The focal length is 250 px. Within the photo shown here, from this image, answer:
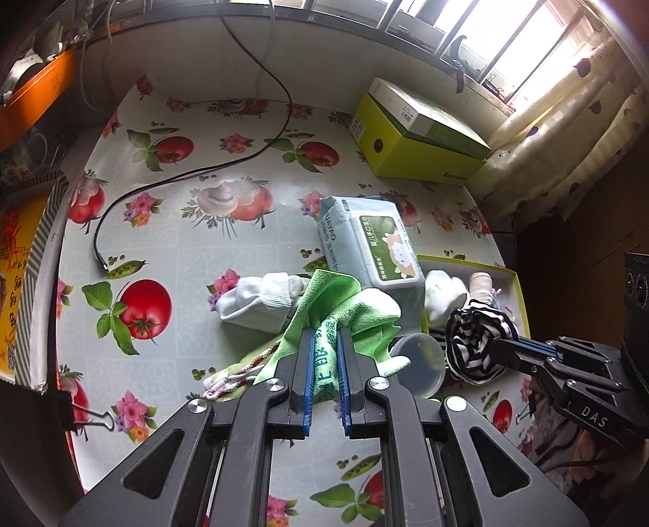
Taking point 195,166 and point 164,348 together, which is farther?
point 195,166

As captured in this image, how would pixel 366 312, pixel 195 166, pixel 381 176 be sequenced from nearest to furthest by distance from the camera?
1. pixel 366 312
2. pixel 195 166
3. pixel 381 176

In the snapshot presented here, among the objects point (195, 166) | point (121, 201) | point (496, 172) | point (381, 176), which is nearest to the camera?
point (121, 201)

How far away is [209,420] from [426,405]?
2.79 inches

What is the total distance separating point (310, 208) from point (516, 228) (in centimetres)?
93.5

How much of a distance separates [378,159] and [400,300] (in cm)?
26.5

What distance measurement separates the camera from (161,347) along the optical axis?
0.694 feet

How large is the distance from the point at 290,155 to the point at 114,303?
1.091ft

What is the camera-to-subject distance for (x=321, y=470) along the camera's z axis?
0.207 meters

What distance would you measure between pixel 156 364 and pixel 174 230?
0.520 ft

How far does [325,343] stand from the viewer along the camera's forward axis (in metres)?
0.117

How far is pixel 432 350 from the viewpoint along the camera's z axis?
0.239 m

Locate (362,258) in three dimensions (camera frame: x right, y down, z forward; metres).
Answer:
(0.041, -0.014, 0.253)

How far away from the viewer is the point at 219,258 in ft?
0.886

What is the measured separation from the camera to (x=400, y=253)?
265mm

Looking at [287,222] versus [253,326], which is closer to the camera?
[253,326]

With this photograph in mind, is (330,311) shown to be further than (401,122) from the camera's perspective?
No

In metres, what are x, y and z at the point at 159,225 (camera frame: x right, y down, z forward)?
(-0.204, -0.059, 0.259)

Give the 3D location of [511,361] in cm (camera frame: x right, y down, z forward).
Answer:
(13.1, 6.3, 12.9)

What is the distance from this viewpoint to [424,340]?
0.238 m

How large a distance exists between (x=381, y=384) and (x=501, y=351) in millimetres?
122

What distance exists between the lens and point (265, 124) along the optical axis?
390 mm

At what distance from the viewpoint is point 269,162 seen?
35.2 centimetres
